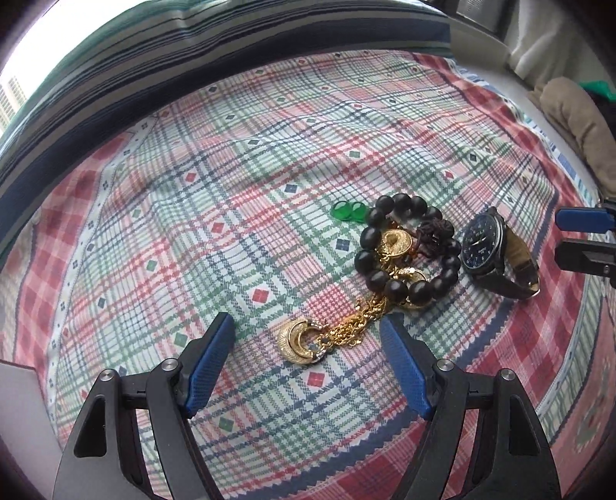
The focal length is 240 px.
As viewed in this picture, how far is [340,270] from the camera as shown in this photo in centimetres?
12.7

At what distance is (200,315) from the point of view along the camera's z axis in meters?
0.12

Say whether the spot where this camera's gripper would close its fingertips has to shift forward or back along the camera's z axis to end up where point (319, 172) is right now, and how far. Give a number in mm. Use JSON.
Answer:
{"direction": "forward", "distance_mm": 22}

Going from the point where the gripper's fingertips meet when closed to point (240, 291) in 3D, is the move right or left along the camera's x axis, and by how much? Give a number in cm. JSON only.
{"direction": "left", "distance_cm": 3.4}

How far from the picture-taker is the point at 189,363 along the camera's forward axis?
0.07m

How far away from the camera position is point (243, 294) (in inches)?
4.73

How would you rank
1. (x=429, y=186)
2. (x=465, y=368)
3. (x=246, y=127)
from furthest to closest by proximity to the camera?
(x=246, y=127)
(x=429, y=186)
(x=465, y=368)

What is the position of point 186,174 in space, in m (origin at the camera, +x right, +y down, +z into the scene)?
(-0.087, -0.058, 0.151)

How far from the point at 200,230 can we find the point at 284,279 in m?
0.06

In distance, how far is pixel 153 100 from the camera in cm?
17.6

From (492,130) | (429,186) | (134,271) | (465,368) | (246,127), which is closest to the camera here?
(465,368)

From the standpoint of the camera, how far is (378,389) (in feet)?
0.33

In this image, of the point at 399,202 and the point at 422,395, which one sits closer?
the point at 422,395

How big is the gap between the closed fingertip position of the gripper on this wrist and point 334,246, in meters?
0.04

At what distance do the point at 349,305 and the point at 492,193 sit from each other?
0.512ft

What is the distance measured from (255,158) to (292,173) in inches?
1.19

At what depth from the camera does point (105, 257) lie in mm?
128

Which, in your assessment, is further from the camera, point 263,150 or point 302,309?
point 263,150

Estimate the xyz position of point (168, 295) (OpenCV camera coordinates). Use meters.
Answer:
(-0.079, 0.023, 0.119)

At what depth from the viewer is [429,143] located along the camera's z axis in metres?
0.17

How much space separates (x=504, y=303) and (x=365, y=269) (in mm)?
105

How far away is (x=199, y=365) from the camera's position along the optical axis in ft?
0.24

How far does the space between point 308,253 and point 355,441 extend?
105 millimetres

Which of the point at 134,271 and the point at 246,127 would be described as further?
the point at 246,127

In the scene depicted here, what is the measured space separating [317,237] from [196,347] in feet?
0.28

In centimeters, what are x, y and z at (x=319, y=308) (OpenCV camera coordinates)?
(0.7, 2.7, 11.8)

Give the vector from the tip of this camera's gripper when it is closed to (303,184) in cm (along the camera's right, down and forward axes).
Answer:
(-0.1, -8.0, 1.9)
